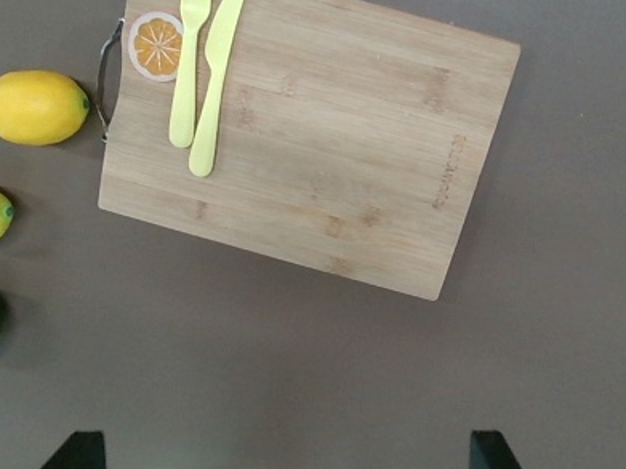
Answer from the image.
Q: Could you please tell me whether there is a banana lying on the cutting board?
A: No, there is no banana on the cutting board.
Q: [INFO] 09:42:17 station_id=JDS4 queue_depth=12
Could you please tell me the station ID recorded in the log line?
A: The station ID is JDS4.
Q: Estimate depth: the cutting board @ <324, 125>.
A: 53.4 cm
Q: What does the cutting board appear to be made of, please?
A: Bamboo or light wood
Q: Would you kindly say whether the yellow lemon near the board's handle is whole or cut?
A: The yellow lemon is whole.
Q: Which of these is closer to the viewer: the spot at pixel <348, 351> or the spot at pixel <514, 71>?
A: the spot at pixel <514, 71>
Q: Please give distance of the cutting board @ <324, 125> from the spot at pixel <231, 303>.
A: 20.0 cm
